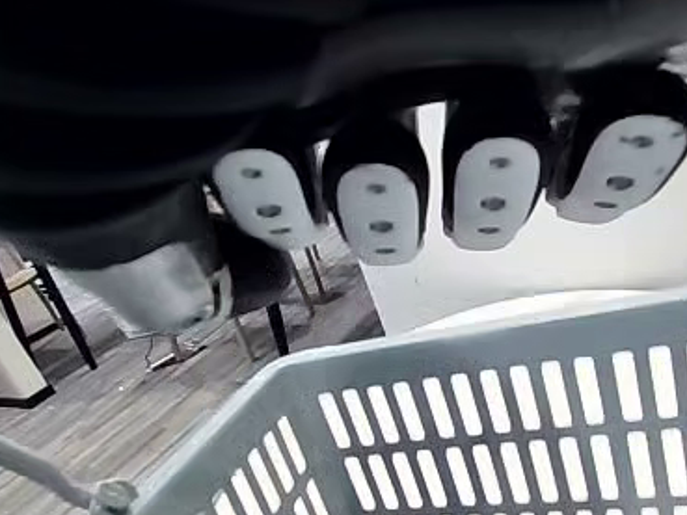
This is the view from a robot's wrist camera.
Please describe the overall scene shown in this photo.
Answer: A black robotic hand with pale, dotted finger pads extends across the top of the view, above a grey-blue plastic basket with slotted sides. Behind them are a white surface, a wood-look floor and some dark furniture legs.
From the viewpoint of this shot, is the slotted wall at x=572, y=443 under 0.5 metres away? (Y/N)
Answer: Y.
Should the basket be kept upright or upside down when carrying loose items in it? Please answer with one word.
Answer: Upright
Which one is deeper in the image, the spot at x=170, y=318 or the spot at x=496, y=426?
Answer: The spot at x=496, y=426.
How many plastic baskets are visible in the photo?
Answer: There is one plastic basket visible.
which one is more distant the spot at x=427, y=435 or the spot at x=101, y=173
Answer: The spot at x=427, y=435.
